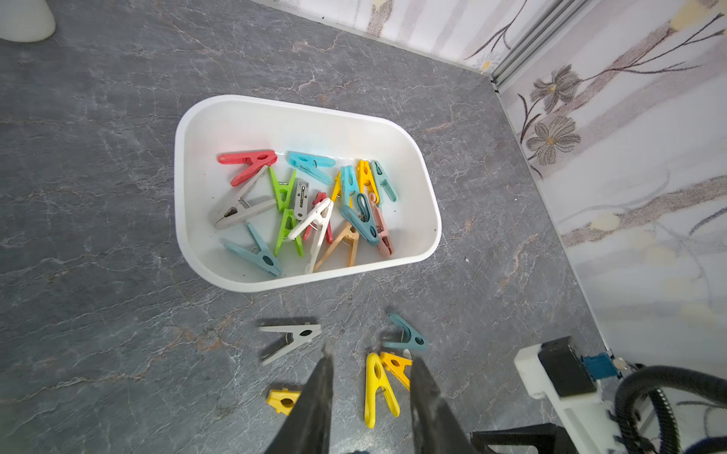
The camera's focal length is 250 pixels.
please estimate depth for pixel (185, 58)
(Unit: m) Number only. 0.282
In this picture, how far from the camera is pixel (669, 34), in m? Number only. 0.430
For this image, is pixel (219, 293) less than 0.1 m away from the camera? No
Tell me the distance from the viewpoint to pixel (371, 359). (Unit: m) Number only. 0.256
